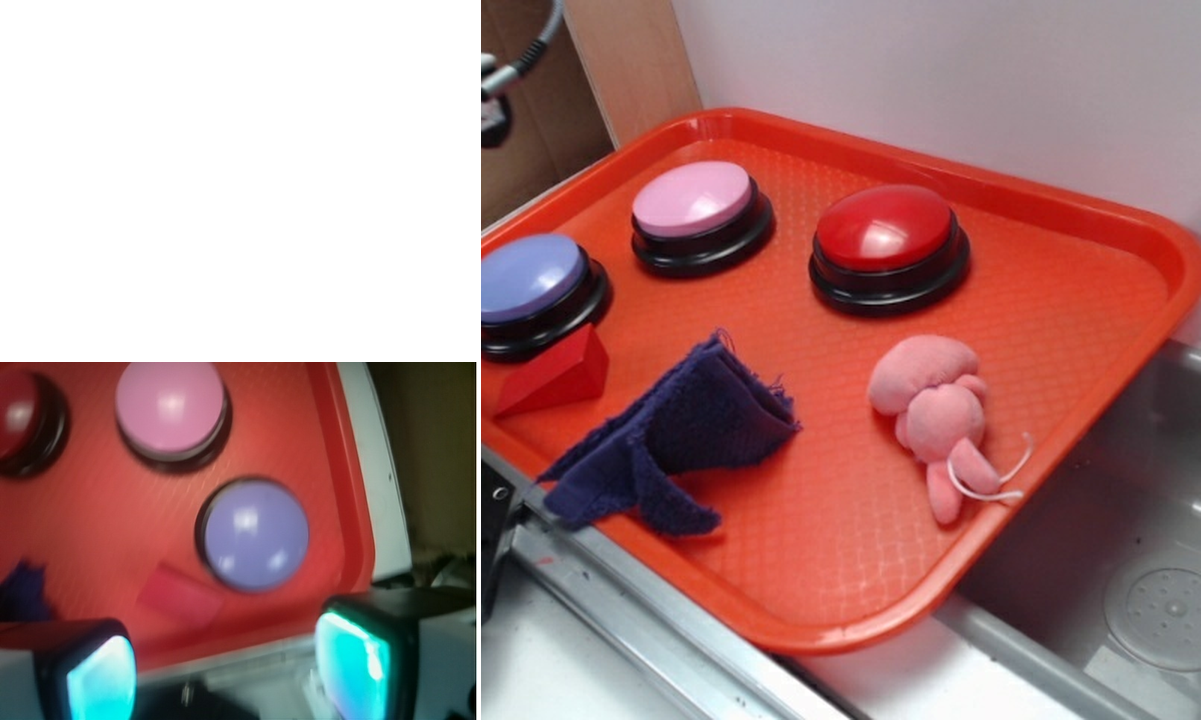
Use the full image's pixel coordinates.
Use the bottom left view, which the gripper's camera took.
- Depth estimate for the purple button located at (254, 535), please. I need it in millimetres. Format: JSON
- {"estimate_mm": 160}
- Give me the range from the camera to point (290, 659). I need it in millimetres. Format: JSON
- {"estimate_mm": 200}
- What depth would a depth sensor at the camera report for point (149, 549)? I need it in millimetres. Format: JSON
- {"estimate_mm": 192}
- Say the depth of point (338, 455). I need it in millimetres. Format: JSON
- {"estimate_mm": 188}
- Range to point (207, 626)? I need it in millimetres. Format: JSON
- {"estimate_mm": 198}
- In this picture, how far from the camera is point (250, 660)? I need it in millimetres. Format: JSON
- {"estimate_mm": 196}
